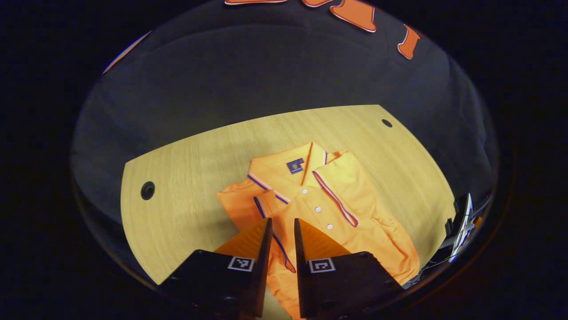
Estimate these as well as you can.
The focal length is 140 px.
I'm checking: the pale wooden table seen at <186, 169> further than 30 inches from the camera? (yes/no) no
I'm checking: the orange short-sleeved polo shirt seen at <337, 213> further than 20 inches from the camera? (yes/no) no
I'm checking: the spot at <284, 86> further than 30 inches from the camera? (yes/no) no
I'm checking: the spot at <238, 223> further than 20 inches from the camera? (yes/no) no
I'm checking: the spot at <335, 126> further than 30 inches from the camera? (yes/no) no
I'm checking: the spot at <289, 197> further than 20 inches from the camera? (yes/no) no
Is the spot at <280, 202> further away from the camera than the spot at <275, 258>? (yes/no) yes
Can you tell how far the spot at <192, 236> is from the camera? about 7.7 inches
